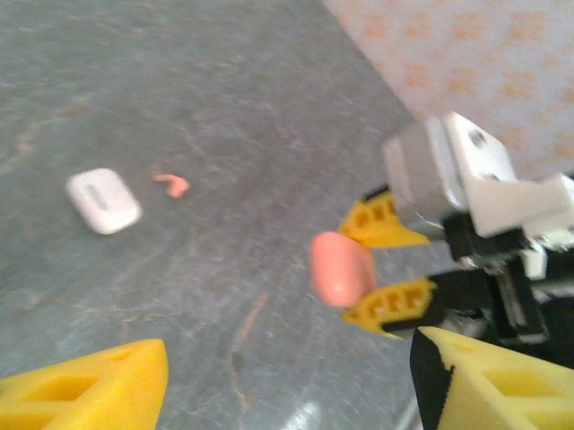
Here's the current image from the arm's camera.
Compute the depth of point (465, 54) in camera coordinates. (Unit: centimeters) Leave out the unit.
66.1
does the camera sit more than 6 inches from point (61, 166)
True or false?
True.
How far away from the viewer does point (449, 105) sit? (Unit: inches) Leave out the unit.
28.1
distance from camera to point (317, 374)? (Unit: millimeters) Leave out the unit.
348
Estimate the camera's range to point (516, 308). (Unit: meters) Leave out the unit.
0.154
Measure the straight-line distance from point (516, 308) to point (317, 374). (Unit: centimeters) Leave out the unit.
23.6
